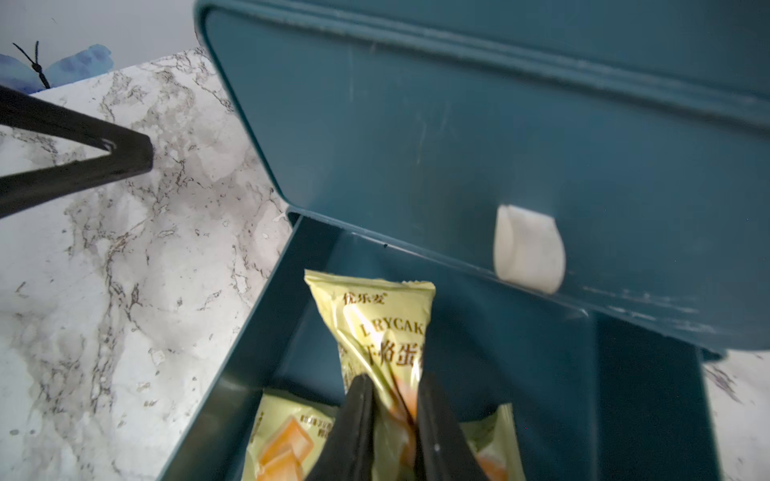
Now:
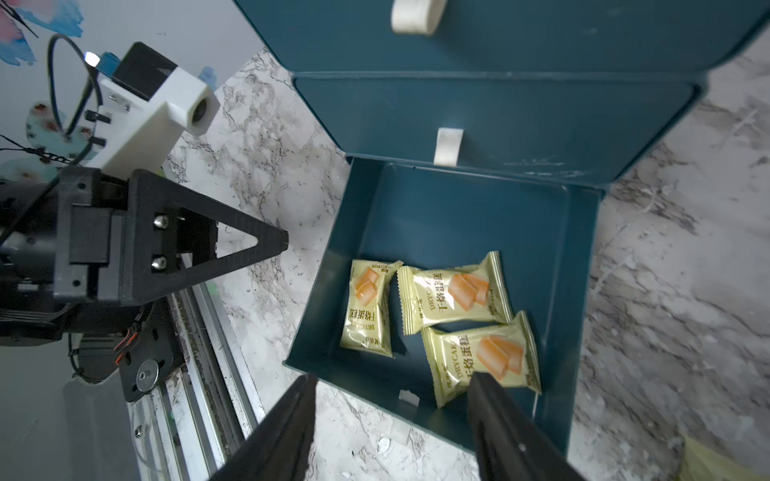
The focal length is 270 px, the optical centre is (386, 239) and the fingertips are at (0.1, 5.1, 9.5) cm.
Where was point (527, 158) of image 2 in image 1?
[636, 289]
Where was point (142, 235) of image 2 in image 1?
out of view
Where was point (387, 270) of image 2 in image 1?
[329, 434]
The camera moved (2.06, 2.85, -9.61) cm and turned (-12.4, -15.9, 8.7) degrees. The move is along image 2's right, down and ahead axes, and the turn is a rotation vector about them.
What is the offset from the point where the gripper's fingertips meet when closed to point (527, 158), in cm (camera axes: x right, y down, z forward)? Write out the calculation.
Match in image 1: (636, 289)
Lens distortion: small
With the camera's turn undone = (636, 289) rotated by (12.4, 15.9, -8.7) degrees = (831, 177)
Disparity in x = 831 - 527 = 304 px
Pixels from centre = 831 - 386 = 445 px
Depth = (focal length * move right - pixels from centre * move ahead) / disparity = (270 * 2.06 - 445 * (-9.61)) / 304 = (556.2 - (-4276.45)) / 304 = 4832.65 / 304 = 15.9 cm
Right of the camera ≈ 8.3 cm
Down from the camera ≈ -4.5 cm
Offset = (right, down, depth) - fingertips = (8.3, -4.5, 15.9) - (0.1, 5.1, 9.5) = (8.2, -9.6, 6.4) cm
Would closing now pinch that exact spot? no
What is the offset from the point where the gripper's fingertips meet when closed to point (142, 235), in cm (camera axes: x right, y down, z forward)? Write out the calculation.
Match in image 1: out of view, so can't triangulate
Depth ≈ 13.1 cm
Right of the camera = (x - centre x) * depth / focal length = (142 - 386) * 13.1 / 270 = -11.8 cm
Down from the camera = (y - centre y) * depth / focal length = (235 - 239) * 13.1 / 270 = -0.2 cm
Offset = (right, down, depth) - fingertips = (-11.8, -0.2, 13.1) - (0.1, 5.1, 9.5) = (-11.9, -5.3, 3.6) cm
Would closing now pinch that exact spot? no
